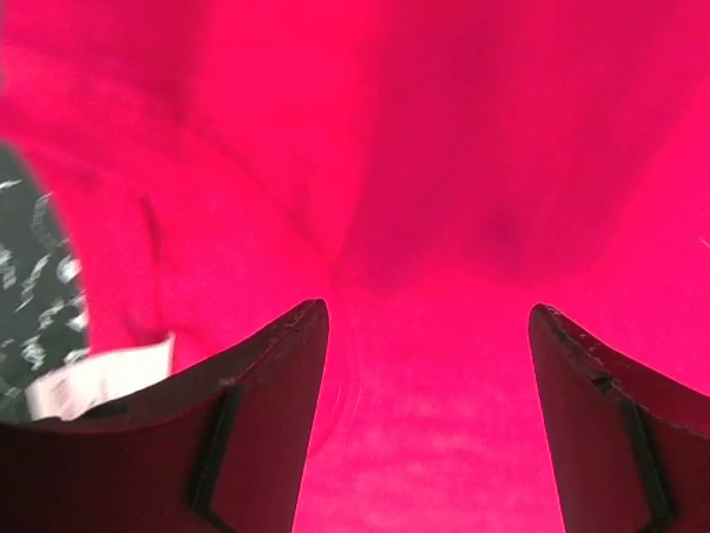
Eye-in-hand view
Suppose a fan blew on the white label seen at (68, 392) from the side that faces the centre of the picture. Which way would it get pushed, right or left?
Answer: left
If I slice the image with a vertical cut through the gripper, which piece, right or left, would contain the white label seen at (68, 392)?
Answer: left
